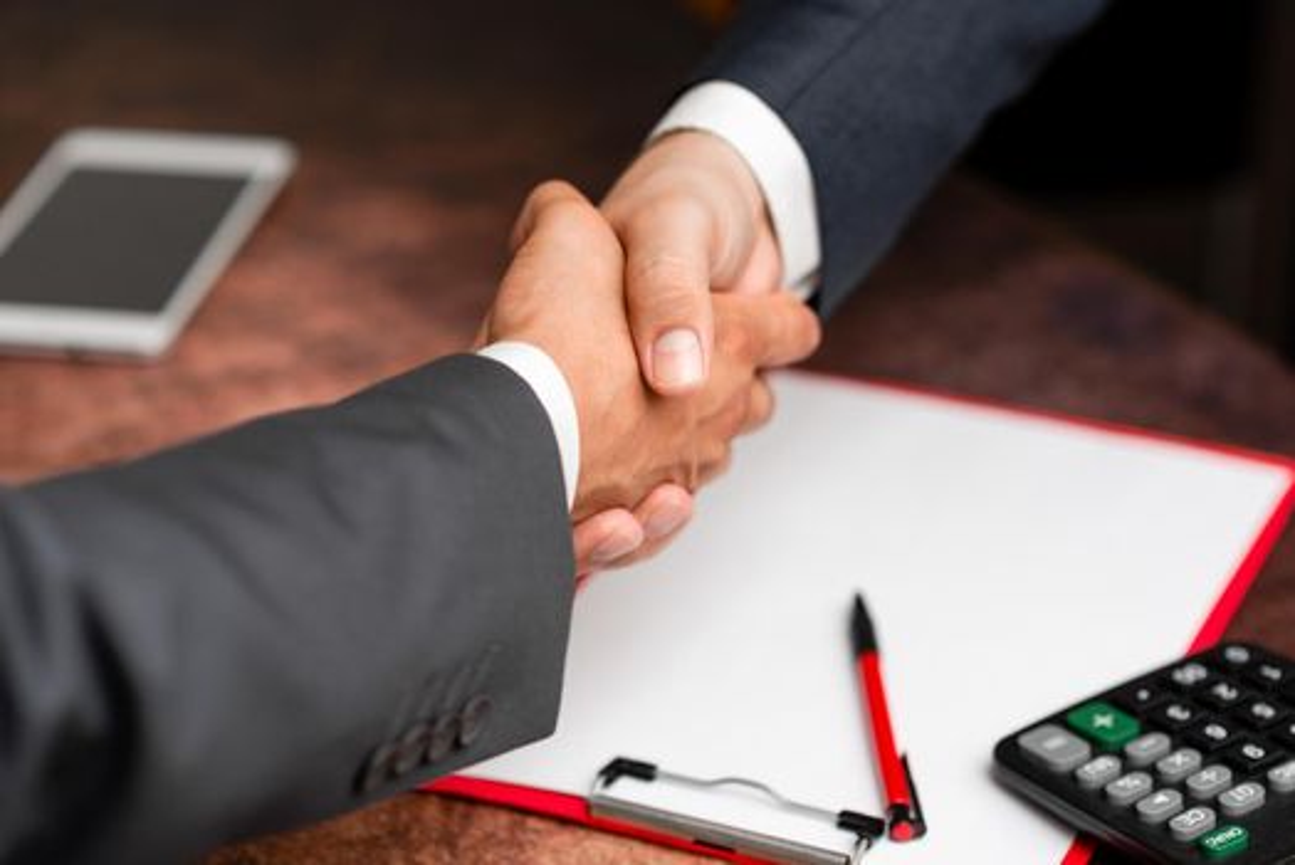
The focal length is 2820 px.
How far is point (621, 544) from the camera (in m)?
1.090
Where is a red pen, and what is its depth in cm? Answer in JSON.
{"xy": [885, 735], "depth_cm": 101.8}
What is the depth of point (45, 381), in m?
1.321
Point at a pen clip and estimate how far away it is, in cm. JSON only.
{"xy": [908, 811], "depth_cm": 98.1}
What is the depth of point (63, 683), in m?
0.888
